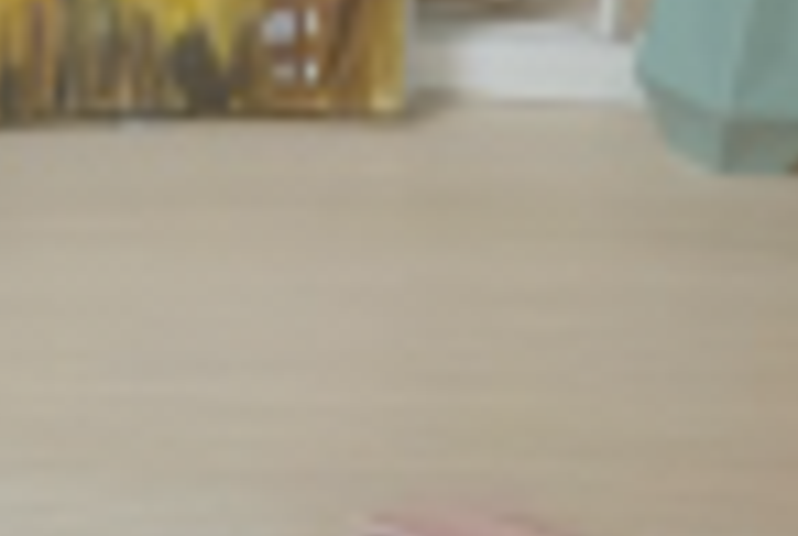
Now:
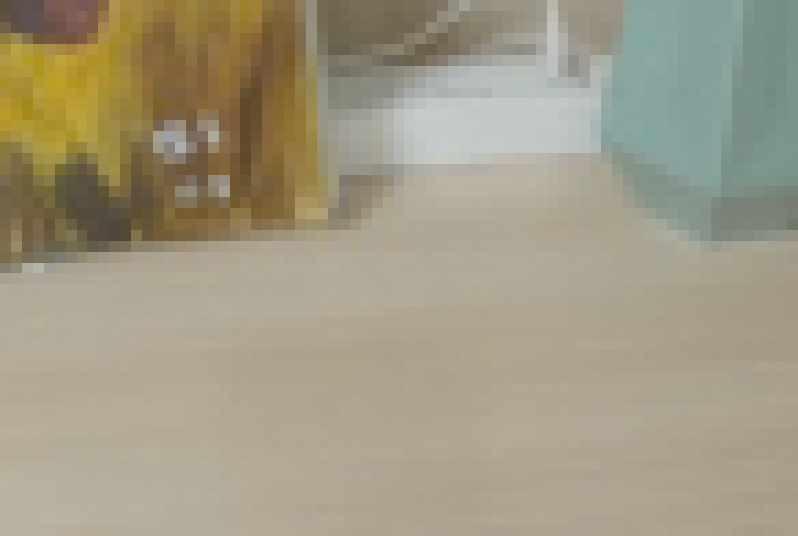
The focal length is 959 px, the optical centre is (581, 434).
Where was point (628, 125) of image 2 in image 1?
[658, 57]
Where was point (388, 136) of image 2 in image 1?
[457, 64]
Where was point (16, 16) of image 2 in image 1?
out of view
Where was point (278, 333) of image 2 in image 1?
[340, 186]
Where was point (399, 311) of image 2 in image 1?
[445, 183]
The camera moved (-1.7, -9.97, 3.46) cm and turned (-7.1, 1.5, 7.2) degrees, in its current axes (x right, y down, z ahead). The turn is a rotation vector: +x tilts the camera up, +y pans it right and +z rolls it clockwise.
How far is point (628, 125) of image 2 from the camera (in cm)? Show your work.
In image 1: (658, 57)
Lens distortion: too large to triangulate
Depth: about 33.2 cm
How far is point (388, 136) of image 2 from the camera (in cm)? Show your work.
In image 1: (457, 64)
Lens distortion: too large to triangulate
Depth: about 38.1 cm
